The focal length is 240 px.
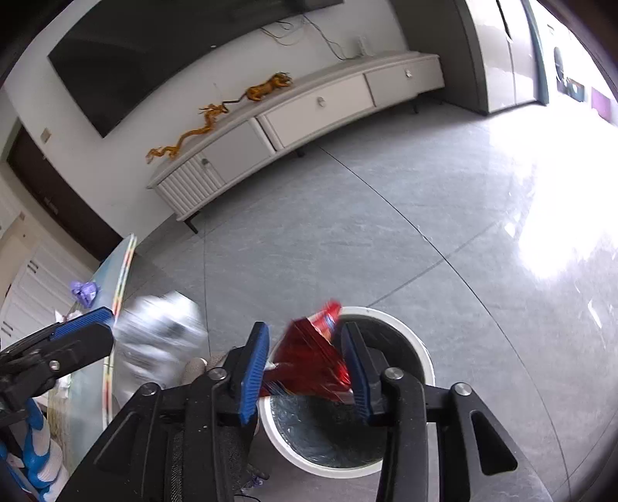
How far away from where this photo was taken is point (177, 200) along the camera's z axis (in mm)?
1062

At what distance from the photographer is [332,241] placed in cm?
79.2

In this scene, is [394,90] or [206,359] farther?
[394,90]

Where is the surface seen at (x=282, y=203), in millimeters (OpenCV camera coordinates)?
(-104, -296, 1041)

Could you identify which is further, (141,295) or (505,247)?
(141,295)

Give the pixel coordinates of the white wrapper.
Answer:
[158,340]

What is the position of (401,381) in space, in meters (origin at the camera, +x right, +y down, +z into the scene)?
(0.034, 0.039, 0.072)

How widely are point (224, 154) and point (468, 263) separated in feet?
3.570

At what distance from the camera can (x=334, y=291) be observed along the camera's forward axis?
0.680 meters

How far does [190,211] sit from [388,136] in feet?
3.672

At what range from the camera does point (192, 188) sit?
3.445 feet

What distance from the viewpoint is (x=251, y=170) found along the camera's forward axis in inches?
43.26

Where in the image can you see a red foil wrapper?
[313, 355]

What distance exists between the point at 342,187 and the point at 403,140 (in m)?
0.449

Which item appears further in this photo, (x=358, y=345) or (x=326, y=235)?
(x=326, y=235)

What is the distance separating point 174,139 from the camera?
3.426 ft

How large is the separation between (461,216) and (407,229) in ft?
0.651

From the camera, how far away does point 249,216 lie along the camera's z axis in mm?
1092

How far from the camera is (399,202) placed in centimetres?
77.1
